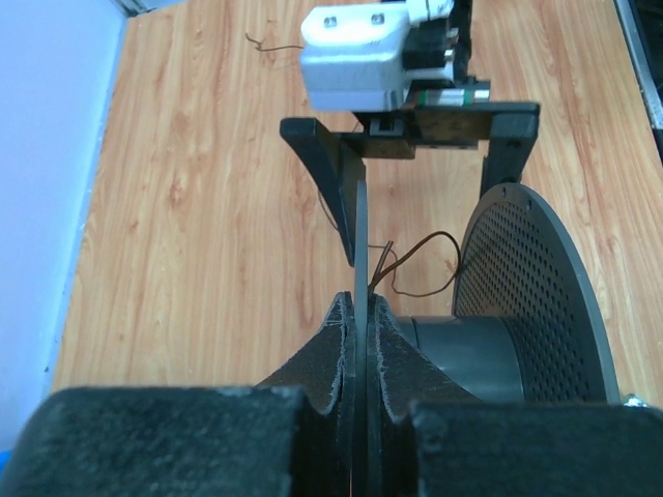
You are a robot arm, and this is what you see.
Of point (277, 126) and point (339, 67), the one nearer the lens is point (339, 67).
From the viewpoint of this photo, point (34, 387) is 58.5 cm away.
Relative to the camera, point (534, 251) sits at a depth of 15.1 cm.
